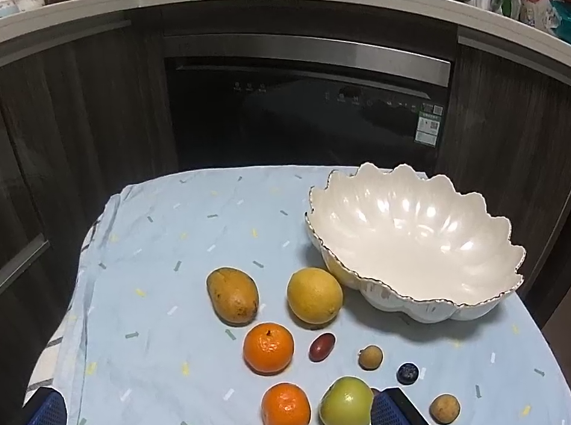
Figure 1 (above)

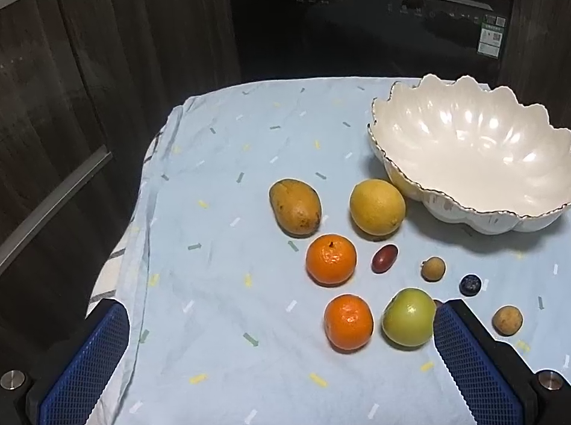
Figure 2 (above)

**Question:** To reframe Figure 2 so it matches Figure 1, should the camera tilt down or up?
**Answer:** Up.

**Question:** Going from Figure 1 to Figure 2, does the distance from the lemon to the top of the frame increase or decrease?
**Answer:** Decrease.

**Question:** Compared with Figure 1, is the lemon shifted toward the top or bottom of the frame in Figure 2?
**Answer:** Top.

